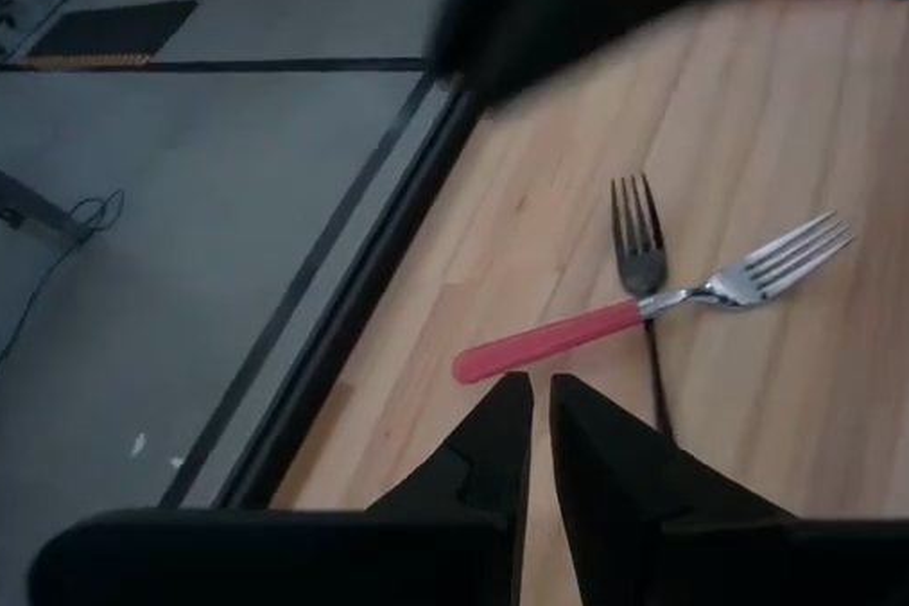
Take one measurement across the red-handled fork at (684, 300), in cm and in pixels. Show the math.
True size ≈ 19.9 cm
Endpoints: (465, 383), (852, 237)
Size in the image = √((852 − 465)² + (383 − 237)²) = 414 px
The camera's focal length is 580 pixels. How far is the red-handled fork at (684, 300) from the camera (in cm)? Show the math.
Depth = focal length × true size ÷ size in the image = 580 × 19.9 ÷ 414 = 27.9 cm
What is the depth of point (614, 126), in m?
0.366
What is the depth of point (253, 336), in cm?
162.1
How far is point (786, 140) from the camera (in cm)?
31.5
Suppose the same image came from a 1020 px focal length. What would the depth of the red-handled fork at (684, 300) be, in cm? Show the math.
Depth = focal length × true size ÷ size in the image = 1020 × 19.9 ÷ 414 = 49.0 cm
